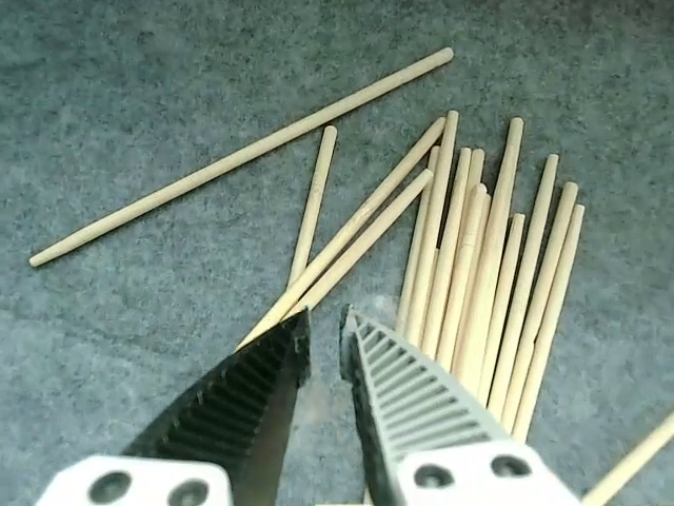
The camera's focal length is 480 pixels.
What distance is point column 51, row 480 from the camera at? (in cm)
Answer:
Its depth is about 17.2 centimetres.
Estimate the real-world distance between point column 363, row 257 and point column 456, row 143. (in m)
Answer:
They're about 0.061 metres apart.
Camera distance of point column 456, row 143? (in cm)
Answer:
Maybe 19.6 centimetres.
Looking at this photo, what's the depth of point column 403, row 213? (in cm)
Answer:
It's 19.0 centimetres away.
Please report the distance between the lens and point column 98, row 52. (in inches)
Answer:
7.5 inches, roughly.
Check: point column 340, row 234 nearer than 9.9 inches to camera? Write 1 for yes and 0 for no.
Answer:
1
